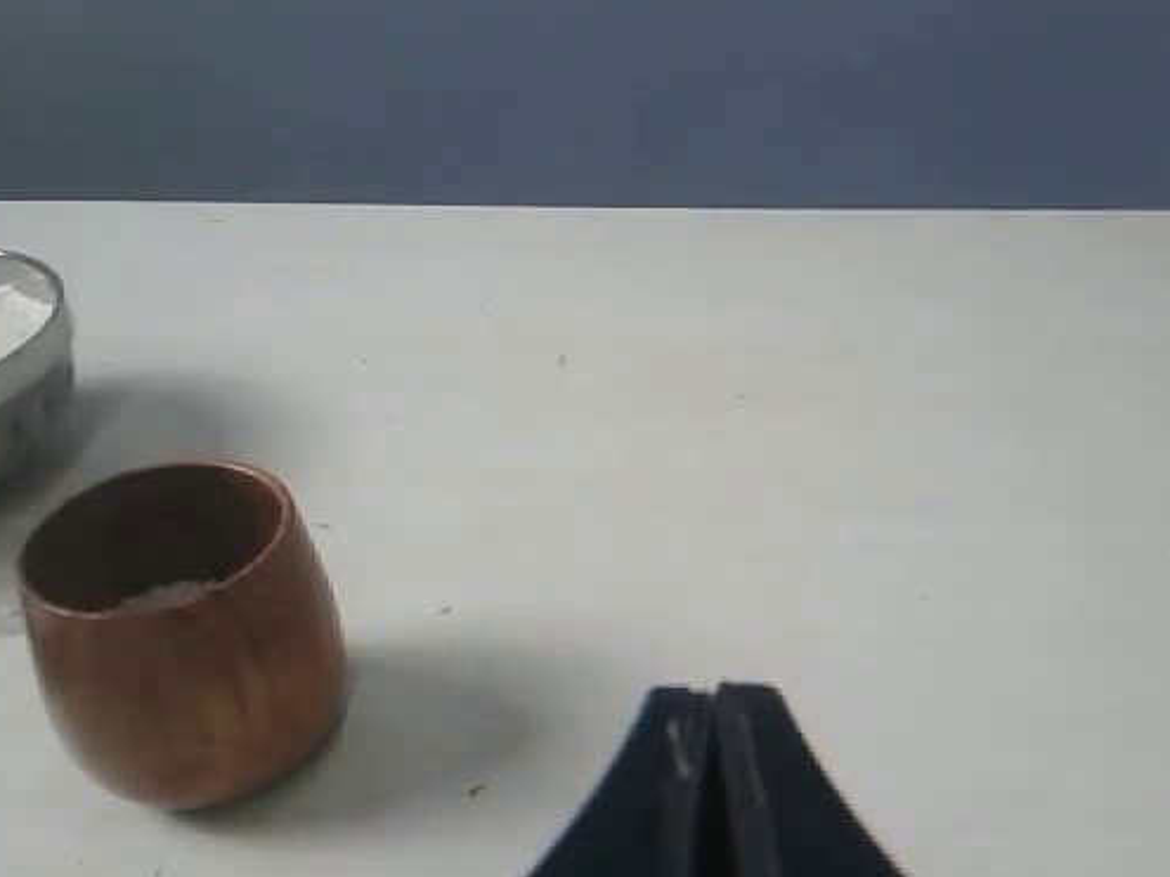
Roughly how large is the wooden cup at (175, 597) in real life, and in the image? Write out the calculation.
Real size: about 9.4 cm
Edge pixels: (140, 468), (230, 801)
Size in pixels = sqrt((230 - 140)^2 + (801 - 468)^2) = 345 px
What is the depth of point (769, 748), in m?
0.10
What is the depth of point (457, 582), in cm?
40.0
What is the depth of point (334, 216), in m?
0.66
